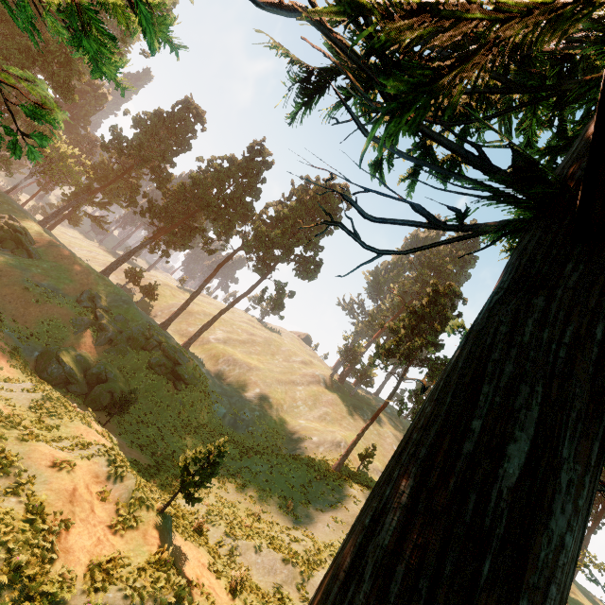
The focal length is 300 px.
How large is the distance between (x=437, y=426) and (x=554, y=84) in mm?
6460

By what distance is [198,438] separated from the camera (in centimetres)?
2906

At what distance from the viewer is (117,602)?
27.3 feet

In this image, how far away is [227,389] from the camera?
131ft

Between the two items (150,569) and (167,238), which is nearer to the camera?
(150,569)

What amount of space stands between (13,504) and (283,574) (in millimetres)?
12058

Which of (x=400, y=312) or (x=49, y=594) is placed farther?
(x=400, y=312)

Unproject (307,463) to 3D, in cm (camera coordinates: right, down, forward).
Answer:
(50, 1538, 2888)

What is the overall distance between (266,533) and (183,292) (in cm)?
5804

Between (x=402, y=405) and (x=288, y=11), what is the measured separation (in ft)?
112

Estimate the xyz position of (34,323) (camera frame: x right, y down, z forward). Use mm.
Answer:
(-24183, 1919, 27297)

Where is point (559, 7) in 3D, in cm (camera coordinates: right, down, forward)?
(201, -231, 237)

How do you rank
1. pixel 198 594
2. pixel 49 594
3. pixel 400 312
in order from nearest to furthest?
pixel 49 594, pixel 198 594, pixel 400 312

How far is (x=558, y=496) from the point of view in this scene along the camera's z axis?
6.86 ft

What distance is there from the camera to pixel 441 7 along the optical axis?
2.37 m

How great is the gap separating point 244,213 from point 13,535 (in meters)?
44.6

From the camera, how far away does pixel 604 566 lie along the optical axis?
27234 millimetres

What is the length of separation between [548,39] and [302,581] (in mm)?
20241

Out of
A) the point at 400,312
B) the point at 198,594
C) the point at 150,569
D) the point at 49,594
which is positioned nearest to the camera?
the point at 49,594

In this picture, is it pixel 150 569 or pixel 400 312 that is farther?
pixel 400 312

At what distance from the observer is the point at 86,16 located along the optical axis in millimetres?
2033

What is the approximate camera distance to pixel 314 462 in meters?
29.7

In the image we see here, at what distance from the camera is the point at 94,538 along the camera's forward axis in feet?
32.2
